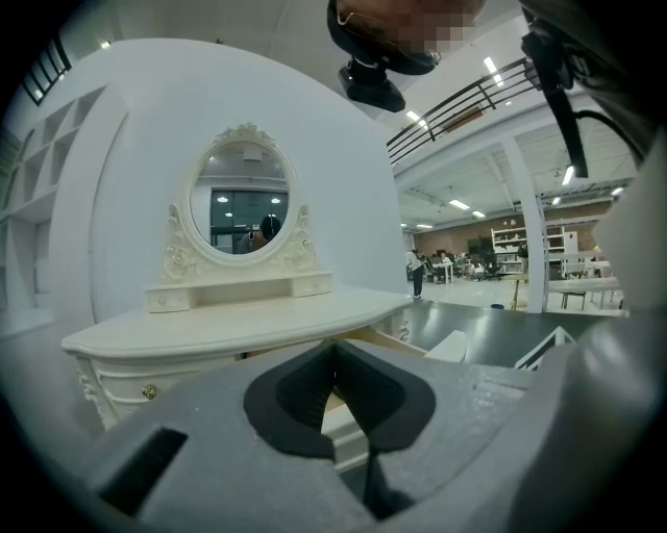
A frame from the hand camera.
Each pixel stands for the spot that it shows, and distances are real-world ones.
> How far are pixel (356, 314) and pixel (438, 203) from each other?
535 centimetres.
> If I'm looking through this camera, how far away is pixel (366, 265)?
86 centimetres.
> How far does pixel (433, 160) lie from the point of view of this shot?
233 centimetres.
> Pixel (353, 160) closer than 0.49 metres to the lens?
Nope.
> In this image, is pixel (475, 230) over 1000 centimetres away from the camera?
Nope.
